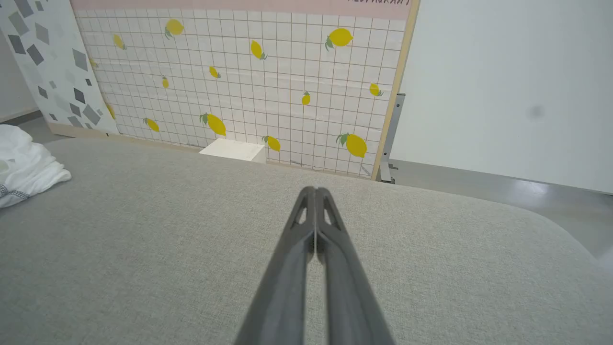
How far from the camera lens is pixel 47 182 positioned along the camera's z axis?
1.104ft

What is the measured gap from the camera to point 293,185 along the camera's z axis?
38.8cm

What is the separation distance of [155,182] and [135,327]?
23.2 centimetres

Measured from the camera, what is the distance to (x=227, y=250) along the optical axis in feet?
0.87

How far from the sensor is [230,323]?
203 millimetres

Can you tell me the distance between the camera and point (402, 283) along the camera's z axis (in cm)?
24.9

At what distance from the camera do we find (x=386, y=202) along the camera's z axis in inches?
14.62

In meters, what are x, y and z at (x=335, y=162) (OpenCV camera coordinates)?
(0.118, -0.035, 0.951)

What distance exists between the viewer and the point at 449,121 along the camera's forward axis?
3.081ft

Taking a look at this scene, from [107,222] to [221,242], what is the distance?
0.15 m

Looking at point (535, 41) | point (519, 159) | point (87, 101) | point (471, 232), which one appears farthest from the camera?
point (87, 101)

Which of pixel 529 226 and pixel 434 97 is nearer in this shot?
pixel 529 226

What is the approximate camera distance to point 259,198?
349 millimetres

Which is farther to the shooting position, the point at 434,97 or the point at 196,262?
the point at 434,97

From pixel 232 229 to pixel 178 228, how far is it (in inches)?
2.57

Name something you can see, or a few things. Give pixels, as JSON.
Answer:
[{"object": "shirt", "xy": [23, 167]}]

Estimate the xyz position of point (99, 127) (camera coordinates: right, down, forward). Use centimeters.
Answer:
(-105.8, -22.1, 117.7)

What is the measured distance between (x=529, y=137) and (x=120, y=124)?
1803 millimetres
